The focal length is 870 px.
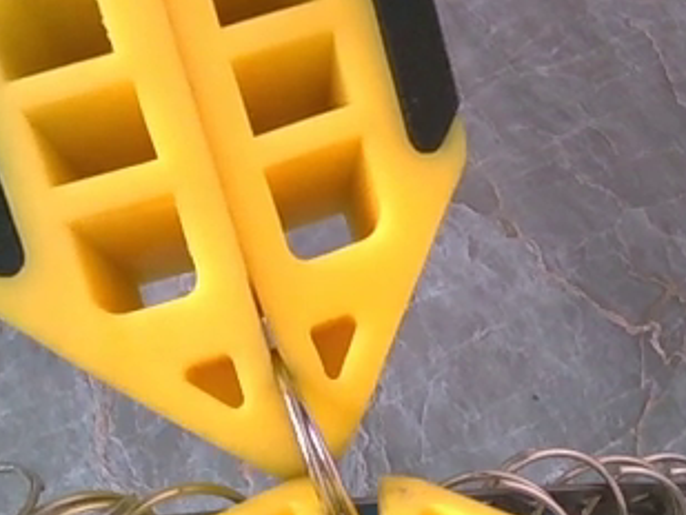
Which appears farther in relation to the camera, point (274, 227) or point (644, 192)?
point (644, 192)

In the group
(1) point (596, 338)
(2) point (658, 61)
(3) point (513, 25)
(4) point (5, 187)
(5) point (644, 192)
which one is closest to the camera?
(4) point (5, 187)

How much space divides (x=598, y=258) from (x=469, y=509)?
20.8 centimetres

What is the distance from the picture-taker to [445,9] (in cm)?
37.5

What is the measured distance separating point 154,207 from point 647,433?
19.1 cm

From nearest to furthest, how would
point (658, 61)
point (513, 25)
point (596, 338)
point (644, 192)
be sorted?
point (596, 338), point (644, 192), point (658, 61), point (513, 25)

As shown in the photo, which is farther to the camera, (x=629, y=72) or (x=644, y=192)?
(x=629, y=72)

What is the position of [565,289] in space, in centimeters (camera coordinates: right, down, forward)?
(7.0, 1.0, 27.3)

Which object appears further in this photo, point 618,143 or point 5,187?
point 618,143

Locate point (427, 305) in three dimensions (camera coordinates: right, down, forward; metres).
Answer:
(0.027, 0.015, 0.282)

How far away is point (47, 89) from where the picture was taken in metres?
0.082

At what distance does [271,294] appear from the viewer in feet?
0.292

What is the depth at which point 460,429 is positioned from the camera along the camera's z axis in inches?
9.97

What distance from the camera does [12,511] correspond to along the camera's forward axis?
10.68 inches

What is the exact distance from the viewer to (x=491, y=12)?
367mm

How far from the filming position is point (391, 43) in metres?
0.087

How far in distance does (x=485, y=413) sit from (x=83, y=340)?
18.5 cm

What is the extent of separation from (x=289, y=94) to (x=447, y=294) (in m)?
0.196

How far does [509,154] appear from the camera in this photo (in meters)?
0.314

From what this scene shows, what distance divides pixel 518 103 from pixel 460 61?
0.119 ft

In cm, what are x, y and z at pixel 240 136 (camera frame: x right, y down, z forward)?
(-1.0, -1.2, 8.6)

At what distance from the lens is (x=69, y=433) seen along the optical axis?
11.19 inches

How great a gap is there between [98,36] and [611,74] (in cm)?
27.3
